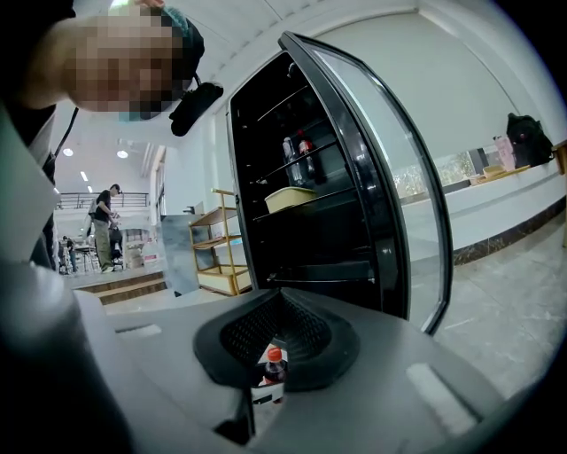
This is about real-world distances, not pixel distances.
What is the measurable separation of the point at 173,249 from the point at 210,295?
24.62 inches

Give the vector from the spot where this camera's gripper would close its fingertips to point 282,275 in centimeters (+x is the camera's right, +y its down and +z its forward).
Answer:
(0.7, 12.1, 31.8)

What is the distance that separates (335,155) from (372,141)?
0.399 m

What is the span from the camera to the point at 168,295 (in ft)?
3.564

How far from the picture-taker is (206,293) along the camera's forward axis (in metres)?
1.068

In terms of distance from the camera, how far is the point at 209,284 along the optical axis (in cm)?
105.1

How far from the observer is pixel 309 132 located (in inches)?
23.06

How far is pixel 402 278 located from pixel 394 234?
7.0 cm

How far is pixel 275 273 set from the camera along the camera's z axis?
44.2cm

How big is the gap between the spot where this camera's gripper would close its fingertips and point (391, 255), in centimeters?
18.4

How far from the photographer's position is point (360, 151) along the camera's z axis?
185 mm

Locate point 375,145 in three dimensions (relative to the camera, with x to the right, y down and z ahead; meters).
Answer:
(0.145, -0.120, 0.167)

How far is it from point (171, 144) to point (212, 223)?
8.200 ft

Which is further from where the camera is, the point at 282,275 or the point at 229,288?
the point at 229,288

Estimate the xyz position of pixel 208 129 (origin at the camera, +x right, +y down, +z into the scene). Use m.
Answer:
(-1.181, -1.494, 1.746)

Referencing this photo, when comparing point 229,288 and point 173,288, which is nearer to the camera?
point 229,288

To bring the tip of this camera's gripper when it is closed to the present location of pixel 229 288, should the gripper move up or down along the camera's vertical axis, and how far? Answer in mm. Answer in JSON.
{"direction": "down", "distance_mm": 423}

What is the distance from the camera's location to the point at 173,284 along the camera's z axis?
105.8 centimetres

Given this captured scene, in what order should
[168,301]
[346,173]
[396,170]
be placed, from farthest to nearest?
[168,301] → [396,170] → [346,173]

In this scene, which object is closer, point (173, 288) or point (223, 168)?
point (173, 288)

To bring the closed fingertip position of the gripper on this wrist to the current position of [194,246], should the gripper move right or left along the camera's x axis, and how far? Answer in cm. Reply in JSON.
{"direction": "left", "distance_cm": 91.4}

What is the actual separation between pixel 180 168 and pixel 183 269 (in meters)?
2.080

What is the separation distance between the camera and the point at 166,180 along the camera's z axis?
9.173 ft

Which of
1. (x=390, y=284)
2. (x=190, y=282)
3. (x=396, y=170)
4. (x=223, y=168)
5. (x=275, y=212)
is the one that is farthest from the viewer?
(x=223, y=168)

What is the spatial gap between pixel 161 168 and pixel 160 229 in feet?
16.127

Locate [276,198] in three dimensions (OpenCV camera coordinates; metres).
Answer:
(-0.015, -0.069, 0.371)

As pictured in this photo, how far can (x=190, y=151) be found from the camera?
73.97 inches
